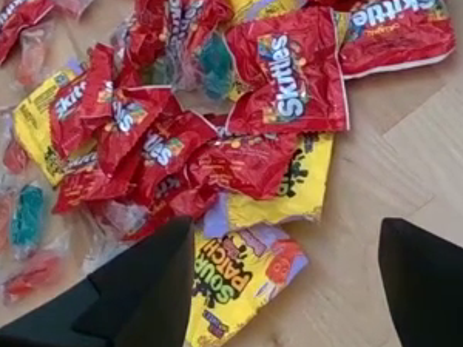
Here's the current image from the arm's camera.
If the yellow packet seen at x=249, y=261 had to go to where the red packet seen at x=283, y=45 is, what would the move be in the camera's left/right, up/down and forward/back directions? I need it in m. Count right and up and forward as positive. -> (0.021, 0.126, 0.035)
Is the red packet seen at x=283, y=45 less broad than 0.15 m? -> Yes.
